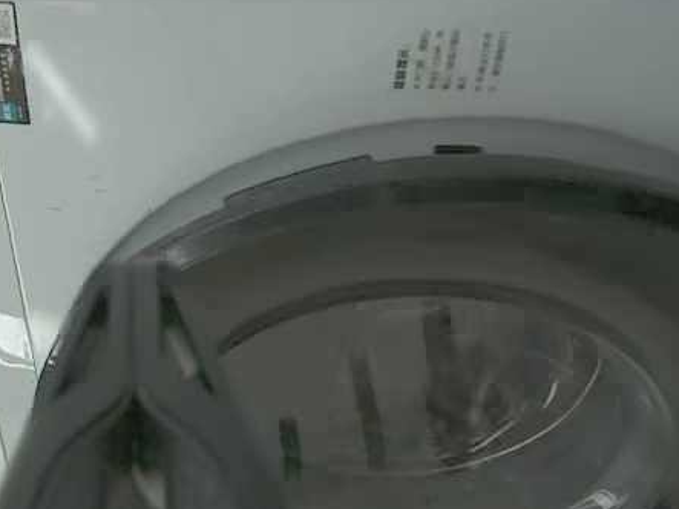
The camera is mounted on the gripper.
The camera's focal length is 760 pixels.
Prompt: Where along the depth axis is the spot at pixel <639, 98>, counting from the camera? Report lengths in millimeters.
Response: Around 387 mm.

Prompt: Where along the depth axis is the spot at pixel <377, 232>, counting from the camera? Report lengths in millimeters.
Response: Around 362 mm.

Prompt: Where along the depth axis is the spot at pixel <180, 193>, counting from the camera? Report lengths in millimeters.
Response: Around 401 mm.

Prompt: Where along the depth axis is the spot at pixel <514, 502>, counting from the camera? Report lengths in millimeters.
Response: Around 620 mm.

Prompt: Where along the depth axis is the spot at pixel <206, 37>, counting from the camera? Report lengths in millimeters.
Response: Around 351 mm.

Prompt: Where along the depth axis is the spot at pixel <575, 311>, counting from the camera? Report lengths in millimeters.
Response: Around 418 mm.

